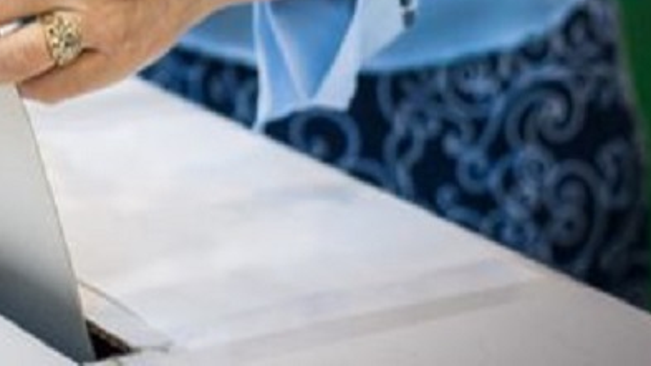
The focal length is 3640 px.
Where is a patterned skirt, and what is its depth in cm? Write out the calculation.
Position in the image: (486, 141)
Edges: (143, 72), (645, 176)
Size in pixels = √((645 − 143)² + (176 − 72)²) = 513 px
Physical size ≈ 33.4 cm
Depth = focal length × physical size ÷ size in pixels = 3640 × 33.4 ÷ 513 = 237.0 cm
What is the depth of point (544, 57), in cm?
235.8
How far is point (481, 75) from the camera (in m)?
2.358
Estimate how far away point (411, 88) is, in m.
2.376
